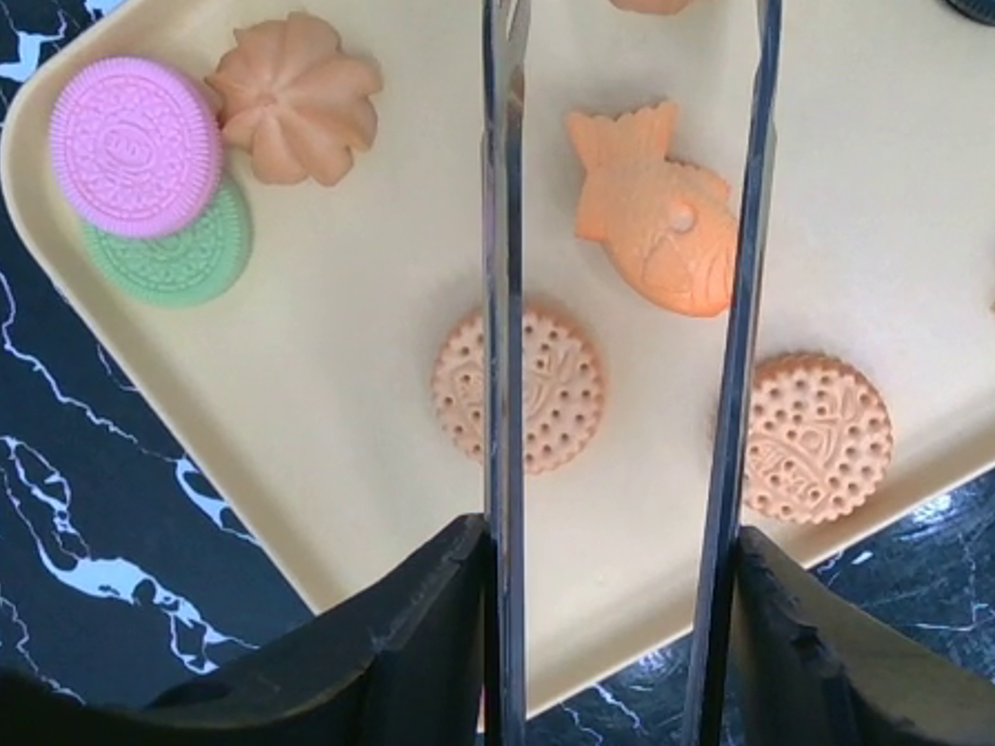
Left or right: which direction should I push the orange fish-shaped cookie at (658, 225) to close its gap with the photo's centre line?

left

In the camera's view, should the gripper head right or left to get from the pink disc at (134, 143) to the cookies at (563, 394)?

right

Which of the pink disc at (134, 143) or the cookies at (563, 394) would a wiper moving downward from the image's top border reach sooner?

the pink disc

